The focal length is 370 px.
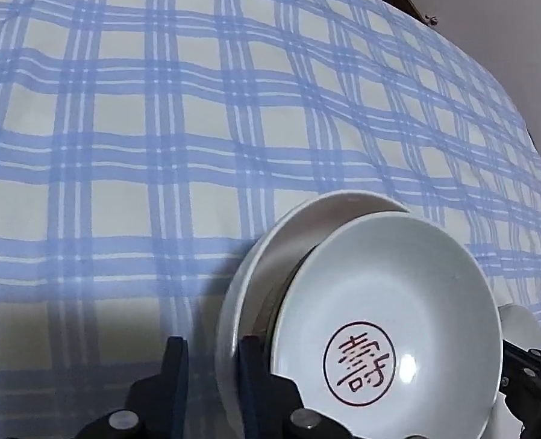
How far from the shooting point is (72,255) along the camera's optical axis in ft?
0.477

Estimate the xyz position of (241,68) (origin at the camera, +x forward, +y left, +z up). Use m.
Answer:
(0.232, 0.016, 0.100)

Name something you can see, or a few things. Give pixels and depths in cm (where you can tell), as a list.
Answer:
- stamped bowl (387,337): 16.4 cm
- white bowl (255,271)

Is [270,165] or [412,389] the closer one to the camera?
[412,389]

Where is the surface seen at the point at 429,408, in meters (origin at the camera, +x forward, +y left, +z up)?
(0.153, -0.082, -0.089)

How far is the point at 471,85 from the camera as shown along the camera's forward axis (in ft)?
1.402

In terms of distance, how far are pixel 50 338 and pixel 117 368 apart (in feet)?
0.103

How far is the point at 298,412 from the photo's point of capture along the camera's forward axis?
78 mm

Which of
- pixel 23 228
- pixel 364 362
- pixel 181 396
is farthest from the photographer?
pixel 364 362

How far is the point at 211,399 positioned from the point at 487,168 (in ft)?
1.165

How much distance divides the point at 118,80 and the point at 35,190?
0.083 metres

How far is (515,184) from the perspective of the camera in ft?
1.238

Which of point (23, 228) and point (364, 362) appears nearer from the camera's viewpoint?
point (23, 228)

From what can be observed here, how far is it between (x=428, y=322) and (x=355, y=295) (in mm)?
44

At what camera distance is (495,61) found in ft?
3.900

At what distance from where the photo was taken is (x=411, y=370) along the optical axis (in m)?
0.164

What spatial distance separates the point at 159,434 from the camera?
0.068 meters

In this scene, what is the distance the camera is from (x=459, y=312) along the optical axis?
0.528ft
